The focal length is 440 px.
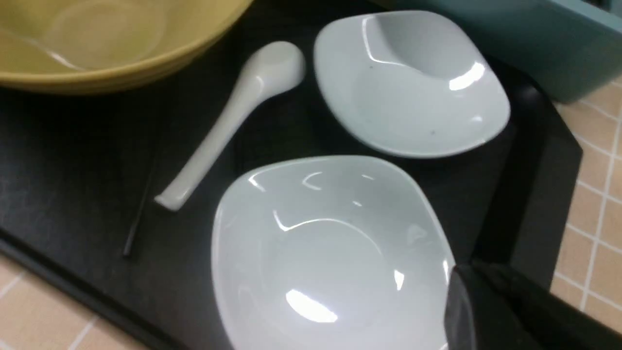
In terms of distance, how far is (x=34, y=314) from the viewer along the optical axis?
0.234m

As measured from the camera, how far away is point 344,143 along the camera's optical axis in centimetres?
31.4

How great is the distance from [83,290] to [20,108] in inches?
5.42

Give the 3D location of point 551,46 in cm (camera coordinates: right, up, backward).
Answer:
(16.8, 9.9, -32.1)

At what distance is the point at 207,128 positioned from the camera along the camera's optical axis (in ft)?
0.998

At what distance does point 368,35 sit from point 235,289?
8.48 inches

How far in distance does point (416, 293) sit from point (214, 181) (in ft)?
0.469

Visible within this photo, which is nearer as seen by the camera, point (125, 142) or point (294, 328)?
point (294, 328)

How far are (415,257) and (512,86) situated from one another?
0.179 m

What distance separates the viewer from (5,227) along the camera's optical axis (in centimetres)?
25.2

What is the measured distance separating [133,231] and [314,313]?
0.383 feet

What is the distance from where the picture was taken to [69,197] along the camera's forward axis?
266 mm

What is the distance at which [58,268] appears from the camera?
0.247 meters

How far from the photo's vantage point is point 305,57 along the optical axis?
34.9cm

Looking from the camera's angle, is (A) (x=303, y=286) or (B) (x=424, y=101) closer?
(A) (x=303, y=286)

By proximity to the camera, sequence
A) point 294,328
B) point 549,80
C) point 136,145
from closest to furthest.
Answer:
point 294,328 → point 136,145 → point 549,80

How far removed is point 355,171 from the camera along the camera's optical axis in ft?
0.890

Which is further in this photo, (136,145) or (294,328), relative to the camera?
(136,145)

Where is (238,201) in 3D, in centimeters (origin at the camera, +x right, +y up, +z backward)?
(-4.6, -1.0, -24.5)

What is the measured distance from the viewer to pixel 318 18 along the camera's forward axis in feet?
1.219

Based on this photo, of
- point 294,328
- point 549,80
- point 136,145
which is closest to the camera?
point 294,328

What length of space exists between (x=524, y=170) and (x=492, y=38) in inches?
4.41

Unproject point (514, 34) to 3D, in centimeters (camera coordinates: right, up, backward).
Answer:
(14.4, 11.0, -32.9)
